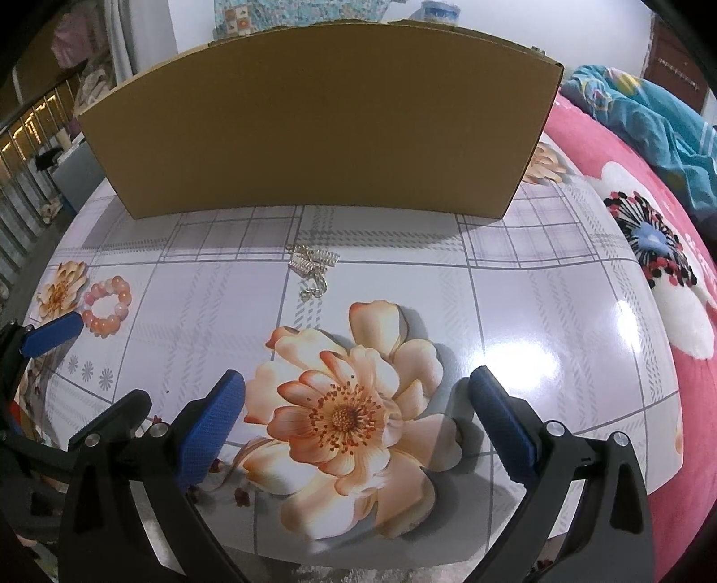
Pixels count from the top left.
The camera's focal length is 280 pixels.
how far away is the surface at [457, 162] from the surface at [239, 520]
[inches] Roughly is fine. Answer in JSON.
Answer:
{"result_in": 8}
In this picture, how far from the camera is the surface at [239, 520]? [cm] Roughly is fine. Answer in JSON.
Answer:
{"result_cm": 8}
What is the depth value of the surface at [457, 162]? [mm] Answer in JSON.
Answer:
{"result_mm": 131}
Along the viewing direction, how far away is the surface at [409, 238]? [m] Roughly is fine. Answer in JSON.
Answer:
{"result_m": 0.16}
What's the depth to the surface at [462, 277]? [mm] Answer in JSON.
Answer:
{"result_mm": 141}
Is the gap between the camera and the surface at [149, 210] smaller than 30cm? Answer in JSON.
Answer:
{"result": true}
